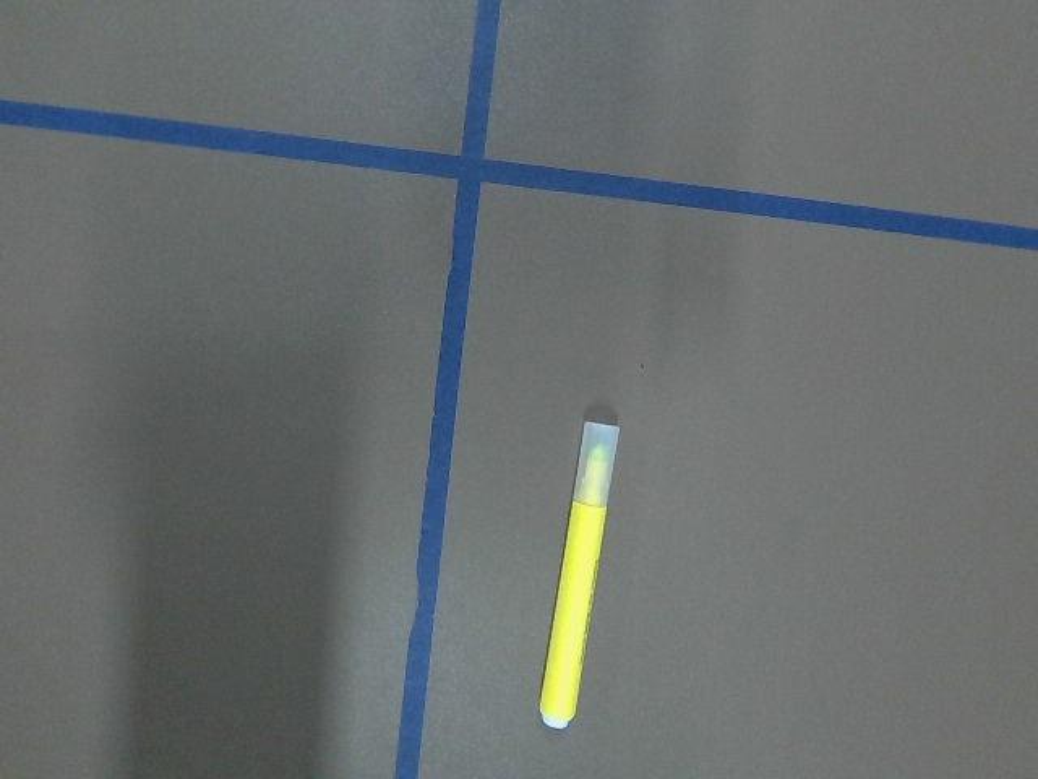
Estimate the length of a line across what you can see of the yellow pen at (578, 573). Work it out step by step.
True span ~ 13.8 cm
Opposite edges: (554, 727), (602, 424)
Span in the image = sqrt((602 - 554)**2 + (727 - 424)**2) = 307 px
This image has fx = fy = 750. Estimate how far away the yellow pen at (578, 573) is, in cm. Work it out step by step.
Depth = focal length * true span / span in the image = 750 * 13.8 / 307 = 33.7 cm
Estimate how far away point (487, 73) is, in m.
0.328
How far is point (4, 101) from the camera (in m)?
0.314
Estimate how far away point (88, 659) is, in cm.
32.1
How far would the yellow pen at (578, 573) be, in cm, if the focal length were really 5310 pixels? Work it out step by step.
Depth = focal length * true span / span in the image = 5310 * 13.8 / 307 = 238.7 cm
